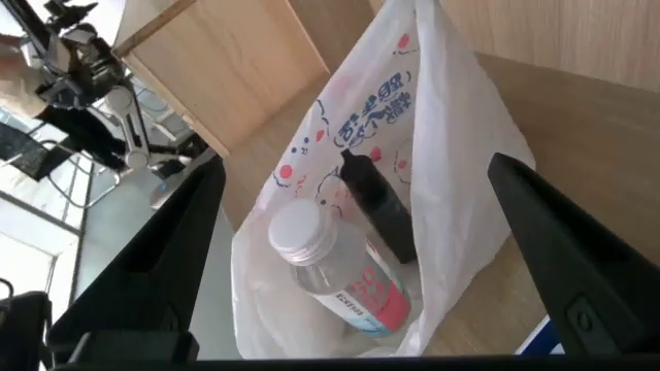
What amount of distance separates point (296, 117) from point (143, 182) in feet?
7.64

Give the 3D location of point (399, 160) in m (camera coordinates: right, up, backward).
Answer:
(0.084, 0.026, -0.413)

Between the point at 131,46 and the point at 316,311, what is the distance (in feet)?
1.74

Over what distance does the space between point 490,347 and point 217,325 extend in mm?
1326

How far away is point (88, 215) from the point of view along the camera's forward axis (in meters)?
2.64

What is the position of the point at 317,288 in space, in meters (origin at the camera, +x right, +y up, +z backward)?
(-0.009, -0.072, -0.228)

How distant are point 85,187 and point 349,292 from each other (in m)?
3.49

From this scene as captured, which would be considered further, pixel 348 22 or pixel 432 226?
pixel 348 22

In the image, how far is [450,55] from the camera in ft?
1.03

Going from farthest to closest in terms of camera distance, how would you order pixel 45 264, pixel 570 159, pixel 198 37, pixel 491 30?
pixel 45 264, pixel 198 37, pixel 491 30, pixel 570 159

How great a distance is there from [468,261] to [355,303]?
0.12 meters

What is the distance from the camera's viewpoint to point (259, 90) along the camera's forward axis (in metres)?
0.68

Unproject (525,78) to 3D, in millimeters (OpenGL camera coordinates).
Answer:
(256, 135, -443)

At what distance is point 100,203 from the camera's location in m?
2.68

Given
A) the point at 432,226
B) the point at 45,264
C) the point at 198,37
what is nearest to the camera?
the point at 432,226

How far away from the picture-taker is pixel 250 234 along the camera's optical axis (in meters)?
0.31

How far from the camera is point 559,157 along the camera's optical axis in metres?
0.36

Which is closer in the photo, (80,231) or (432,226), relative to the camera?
(432,226)

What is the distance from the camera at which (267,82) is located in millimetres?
679

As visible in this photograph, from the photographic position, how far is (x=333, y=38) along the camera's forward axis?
26.13 inches

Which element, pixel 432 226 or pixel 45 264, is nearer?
pixel 432 226

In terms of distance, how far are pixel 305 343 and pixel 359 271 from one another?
134 millimetres

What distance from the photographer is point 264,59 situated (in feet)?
2.14
